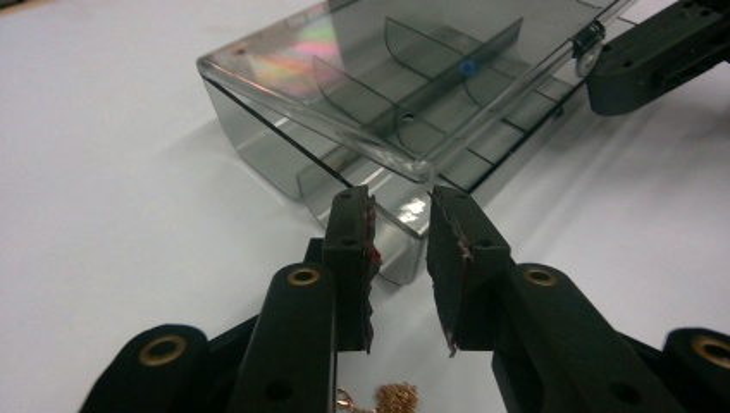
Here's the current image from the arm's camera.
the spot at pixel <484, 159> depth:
192 mm.
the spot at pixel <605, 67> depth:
156 mm.
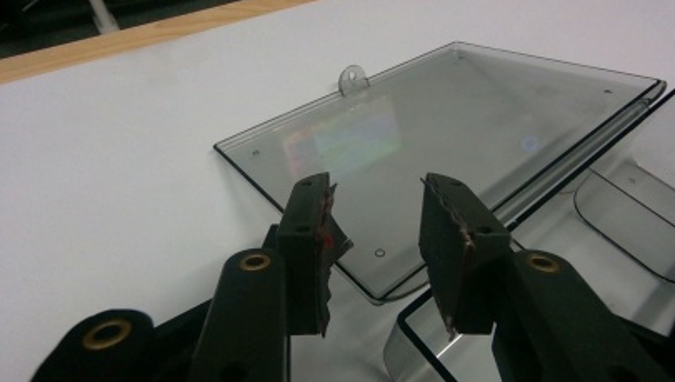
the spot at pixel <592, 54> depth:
271 mm.
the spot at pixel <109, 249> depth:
150 mm.
